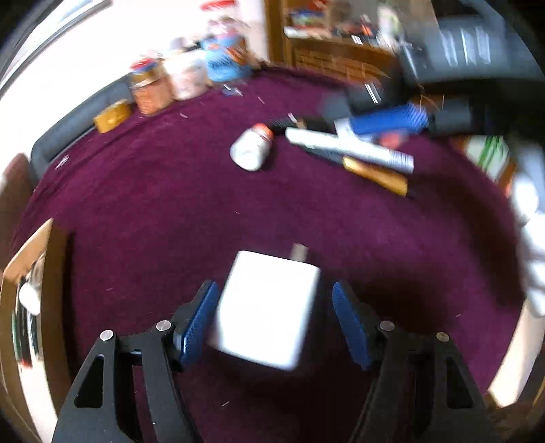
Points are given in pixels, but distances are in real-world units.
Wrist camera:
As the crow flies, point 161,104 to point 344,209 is 17 inches.
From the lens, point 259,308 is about 4 inches away.
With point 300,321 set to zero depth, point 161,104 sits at 10 inches.
